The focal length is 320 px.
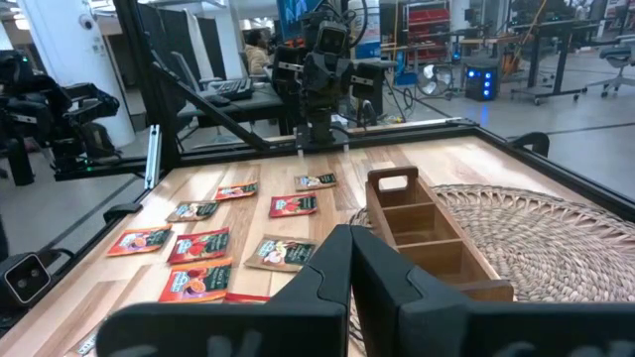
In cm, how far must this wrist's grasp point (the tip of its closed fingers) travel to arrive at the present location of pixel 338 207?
40.2

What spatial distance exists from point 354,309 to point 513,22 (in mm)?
4769

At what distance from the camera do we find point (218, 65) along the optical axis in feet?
14.43

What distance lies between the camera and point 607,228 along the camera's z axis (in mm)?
384

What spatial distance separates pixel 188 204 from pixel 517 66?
4.79 metres

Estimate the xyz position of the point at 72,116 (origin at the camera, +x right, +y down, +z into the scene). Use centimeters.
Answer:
(-55.7, -14.5, 72.4)

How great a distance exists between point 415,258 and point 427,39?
14.825 ft

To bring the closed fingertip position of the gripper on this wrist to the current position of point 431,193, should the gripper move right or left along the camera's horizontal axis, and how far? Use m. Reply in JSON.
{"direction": "right", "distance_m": 0.130}

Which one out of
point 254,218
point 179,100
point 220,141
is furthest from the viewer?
point 220,141

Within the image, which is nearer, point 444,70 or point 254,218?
point 254,218

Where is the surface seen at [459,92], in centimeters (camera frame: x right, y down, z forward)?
(194.5, -120.6, 440.5)

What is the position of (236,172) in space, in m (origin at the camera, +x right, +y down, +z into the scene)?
(-0.177, -0.018, 0.700)

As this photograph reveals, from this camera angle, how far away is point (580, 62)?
4.11m

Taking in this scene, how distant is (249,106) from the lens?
1.09 metres

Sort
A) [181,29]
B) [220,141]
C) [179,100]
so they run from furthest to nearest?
[181,29]
[220,141]
[179,100]

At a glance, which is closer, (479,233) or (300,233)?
(479,233)

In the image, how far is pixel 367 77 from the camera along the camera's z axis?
58.3cm

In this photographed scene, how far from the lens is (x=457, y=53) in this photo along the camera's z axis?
421.6cm

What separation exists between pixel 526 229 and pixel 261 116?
0.89 meters

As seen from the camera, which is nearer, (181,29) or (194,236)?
(194,236)

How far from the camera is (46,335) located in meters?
0.33

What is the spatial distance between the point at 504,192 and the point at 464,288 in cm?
32.7

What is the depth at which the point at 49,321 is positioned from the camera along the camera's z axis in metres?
0.34

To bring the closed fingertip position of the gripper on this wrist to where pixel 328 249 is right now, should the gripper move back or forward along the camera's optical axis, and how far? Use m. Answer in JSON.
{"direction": "back", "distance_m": 0.024}

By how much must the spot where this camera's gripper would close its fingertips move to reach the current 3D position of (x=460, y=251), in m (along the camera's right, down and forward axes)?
(0.126, 0.049, 0.198)

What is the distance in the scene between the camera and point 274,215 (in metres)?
0.50

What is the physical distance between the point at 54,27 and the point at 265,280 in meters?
4.07
